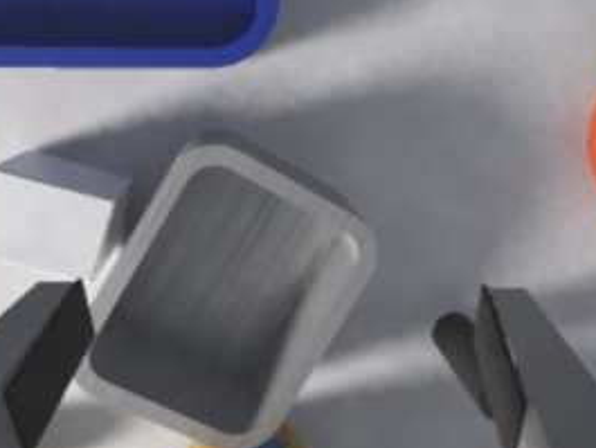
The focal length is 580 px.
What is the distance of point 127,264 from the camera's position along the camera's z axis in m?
0.233

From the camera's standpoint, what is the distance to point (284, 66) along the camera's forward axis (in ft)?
0.876

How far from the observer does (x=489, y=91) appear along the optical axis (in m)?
0.280

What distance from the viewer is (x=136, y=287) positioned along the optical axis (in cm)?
28.6

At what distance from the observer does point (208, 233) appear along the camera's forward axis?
28.3 centimetres

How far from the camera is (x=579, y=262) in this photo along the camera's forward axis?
312 millimetres

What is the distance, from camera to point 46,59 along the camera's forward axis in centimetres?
22.2

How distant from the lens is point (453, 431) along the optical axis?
332mm

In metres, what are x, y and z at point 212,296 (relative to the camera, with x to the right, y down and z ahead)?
(-0.041, 0.034, 0.292)

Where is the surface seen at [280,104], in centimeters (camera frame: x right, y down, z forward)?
(-0.8, -5.7, 27.2)
